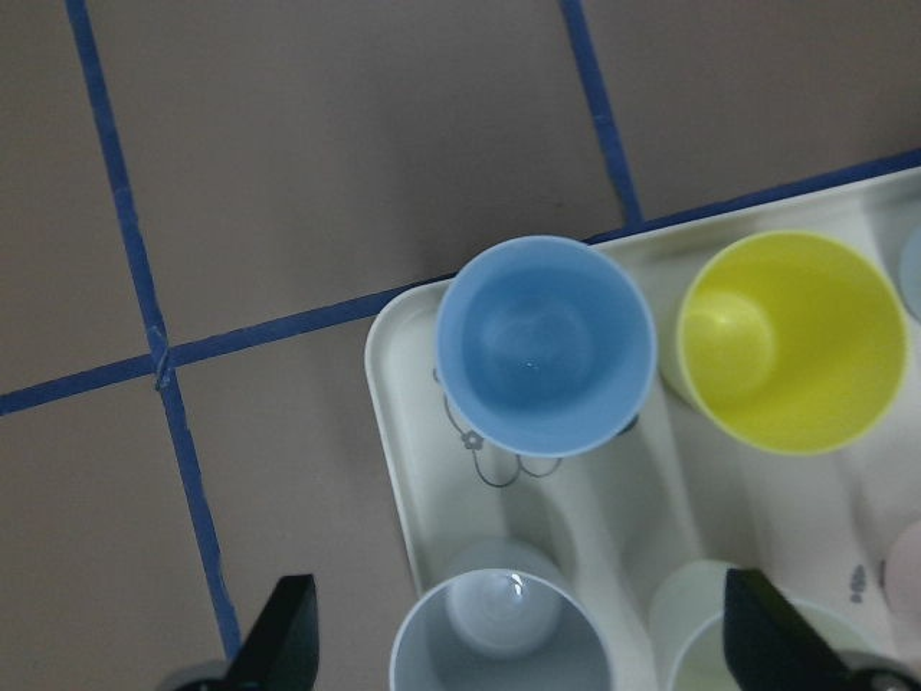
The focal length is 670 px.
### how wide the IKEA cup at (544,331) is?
Somewhere near 7.3 cm.

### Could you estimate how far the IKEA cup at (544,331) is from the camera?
Around 29.8 cm.

